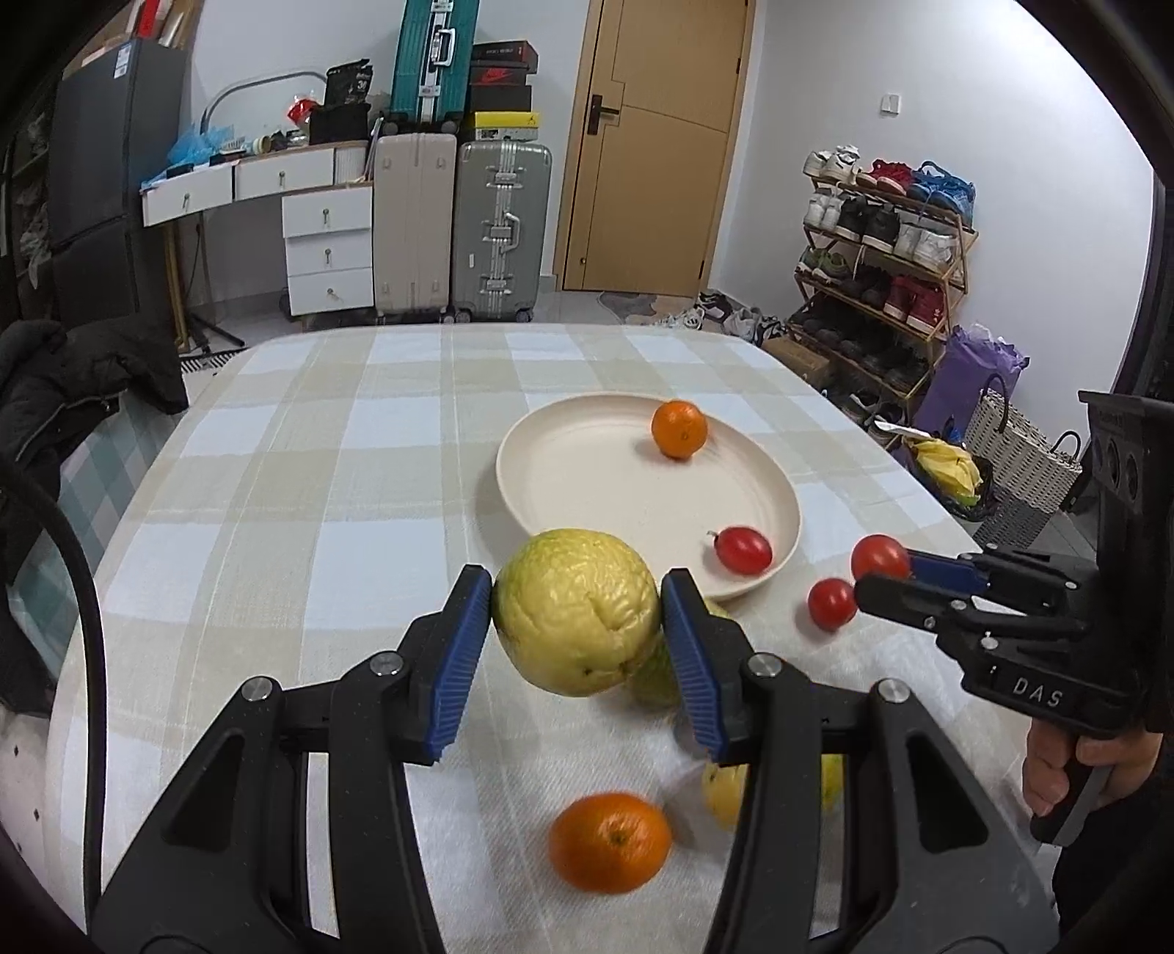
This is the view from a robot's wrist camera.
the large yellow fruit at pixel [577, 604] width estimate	43 mm.
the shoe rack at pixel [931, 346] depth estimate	1149 mm.
